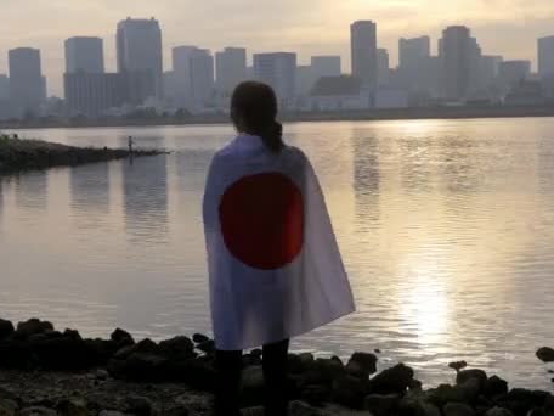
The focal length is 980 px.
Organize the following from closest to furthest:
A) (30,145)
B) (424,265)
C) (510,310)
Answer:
(510,310) < (424,265) < (30,145)

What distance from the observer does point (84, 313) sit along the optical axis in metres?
12.3

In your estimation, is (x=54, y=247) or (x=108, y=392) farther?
(x=54, y=247)

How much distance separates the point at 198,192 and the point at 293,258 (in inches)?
1031

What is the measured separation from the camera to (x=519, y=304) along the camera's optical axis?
12085 millimetres

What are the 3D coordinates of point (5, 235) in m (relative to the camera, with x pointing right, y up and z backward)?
(-5.83, -0.59, -21.14)

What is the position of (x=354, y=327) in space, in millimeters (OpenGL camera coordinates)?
(880, -1365, -11114)

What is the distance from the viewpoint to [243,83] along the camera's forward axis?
5.28m

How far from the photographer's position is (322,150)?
7188 centimetres

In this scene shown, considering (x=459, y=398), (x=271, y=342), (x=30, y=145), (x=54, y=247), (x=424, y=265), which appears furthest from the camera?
(x=30, y=145)

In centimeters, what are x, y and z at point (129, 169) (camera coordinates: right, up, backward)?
(-728, 189, -4838)

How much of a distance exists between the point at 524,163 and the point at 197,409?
39.7 metres

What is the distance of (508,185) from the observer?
3201cm

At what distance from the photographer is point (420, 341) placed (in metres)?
10.4

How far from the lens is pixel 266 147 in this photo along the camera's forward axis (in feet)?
17.1

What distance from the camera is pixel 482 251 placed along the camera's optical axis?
651 inches

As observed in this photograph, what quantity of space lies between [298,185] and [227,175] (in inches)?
16.5

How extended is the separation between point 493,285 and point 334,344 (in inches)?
152

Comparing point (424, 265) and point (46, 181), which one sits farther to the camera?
point (46, 181)

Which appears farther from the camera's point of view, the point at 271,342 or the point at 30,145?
the point at 30,145

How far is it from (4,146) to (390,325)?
52.5 m

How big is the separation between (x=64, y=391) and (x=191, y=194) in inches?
914

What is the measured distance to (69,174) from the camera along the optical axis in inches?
1800
